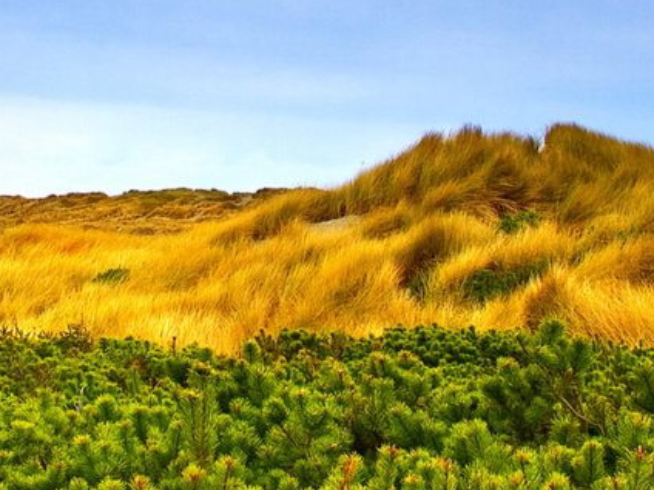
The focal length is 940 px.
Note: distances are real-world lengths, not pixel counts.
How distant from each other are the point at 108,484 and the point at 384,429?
102 cm

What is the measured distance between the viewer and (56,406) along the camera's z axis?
3196mm

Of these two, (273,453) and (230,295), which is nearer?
(273,453)

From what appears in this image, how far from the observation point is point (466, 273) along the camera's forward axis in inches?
340

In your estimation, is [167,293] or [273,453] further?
[167,293]

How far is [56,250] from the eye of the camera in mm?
13999

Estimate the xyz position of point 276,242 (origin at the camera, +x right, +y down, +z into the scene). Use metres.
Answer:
(-0.60, -0.03, 11.05)

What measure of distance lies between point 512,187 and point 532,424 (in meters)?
9.88

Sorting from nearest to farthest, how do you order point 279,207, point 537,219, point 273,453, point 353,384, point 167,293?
point 273,453
point 353,384
point 167,293
point 537,219
point 279,207

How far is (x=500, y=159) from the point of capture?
43.5 feet

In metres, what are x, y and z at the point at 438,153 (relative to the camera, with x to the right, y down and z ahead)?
(1.60, -1.33, 13.56)

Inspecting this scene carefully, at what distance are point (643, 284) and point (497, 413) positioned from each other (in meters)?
4.99

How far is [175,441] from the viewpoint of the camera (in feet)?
8.91

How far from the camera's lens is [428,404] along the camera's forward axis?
3.34m

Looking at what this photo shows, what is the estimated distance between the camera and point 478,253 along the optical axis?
9.04 meters

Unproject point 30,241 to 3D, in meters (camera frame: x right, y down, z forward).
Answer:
(-4.83, -0.07, 15.05)

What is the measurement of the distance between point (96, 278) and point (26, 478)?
8.78 metres

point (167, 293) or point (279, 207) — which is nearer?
point (167, 293)

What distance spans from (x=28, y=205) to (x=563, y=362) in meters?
41.1

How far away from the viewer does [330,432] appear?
2886mm

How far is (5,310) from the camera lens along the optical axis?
31.1 ft

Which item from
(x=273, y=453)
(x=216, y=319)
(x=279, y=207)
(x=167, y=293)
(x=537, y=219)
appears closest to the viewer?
(x=273, y=453)

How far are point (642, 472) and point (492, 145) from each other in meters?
11.7
